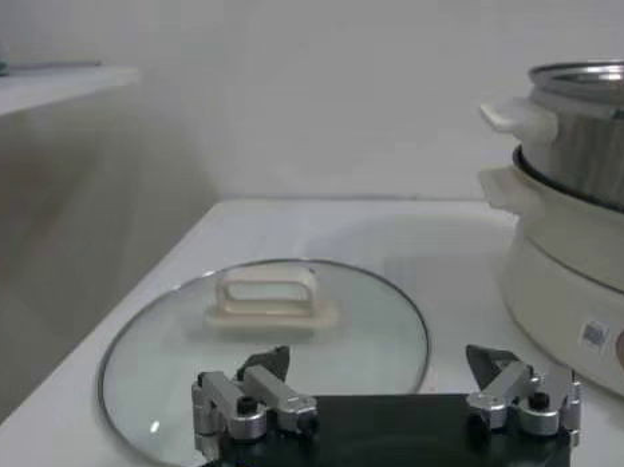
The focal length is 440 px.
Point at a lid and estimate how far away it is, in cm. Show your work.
Location: (318, 307)
Endpoints: (101, 403), (410, 300)
Size in pixels = √((410 - 101)² + (403 - 300)²) = 326 px
Actual size ≈ 28.4 cm
Depth = focal length · actual size / size in pixels = 440 · 28.4 / 326 = 38.3 cm
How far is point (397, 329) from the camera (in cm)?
41.3
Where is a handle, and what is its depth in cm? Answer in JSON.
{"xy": [520, 118], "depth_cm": 32.1}
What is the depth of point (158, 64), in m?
0.65
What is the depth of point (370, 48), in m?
0.62
